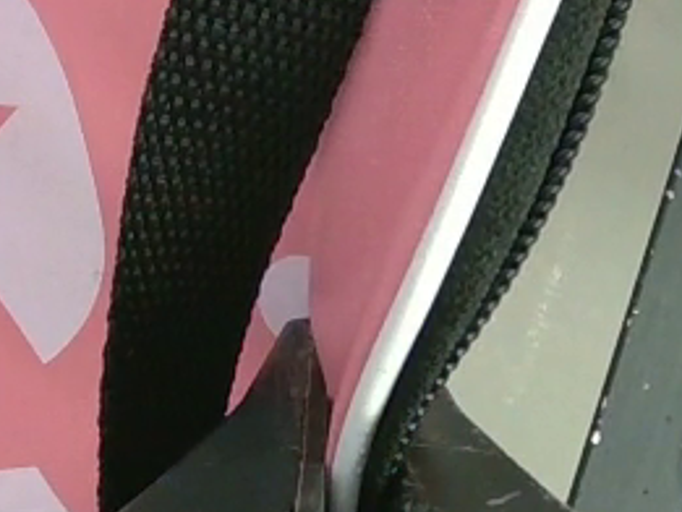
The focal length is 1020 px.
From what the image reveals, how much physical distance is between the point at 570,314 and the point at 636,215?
0.052 metres

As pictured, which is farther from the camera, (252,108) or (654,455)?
(654,455)

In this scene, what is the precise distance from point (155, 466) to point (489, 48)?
0.200 feet

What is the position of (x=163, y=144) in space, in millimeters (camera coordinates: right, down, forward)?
(-17, -11, 99)

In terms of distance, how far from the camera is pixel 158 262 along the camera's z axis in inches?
4.07

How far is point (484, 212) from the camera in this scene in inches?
3.35

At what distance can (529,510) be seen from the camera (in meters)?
0.083

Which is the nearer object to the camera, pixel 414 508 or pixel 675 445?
pixel 414 508

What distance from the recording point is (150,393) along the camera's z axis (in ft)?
0.359

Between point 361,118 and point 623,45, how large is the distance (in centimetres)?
31.9

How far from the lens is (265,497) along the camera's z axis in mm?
85

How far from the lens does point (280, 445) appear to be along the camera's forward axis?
9.8cm

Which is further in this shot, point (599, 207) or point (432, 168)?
point (599, 207)

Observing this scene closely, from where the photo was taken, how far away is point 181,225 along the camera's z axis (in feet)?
0.334

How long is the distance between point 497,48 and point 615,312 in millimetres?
328

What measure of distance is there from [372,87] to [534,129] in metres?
0.018

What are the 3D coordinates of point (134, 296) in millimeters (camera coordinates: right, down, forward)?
(-21, 4, 105)

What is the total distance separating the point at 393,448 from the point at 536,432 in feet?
0.951

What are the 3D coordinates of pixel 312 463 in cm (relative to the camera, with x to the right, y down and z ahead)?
(-0.3, 1.9, 9.4)

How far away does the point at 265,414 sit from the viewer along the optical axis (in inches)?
4.19

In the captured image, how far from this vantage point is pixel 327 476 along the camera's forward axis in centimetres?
9.2
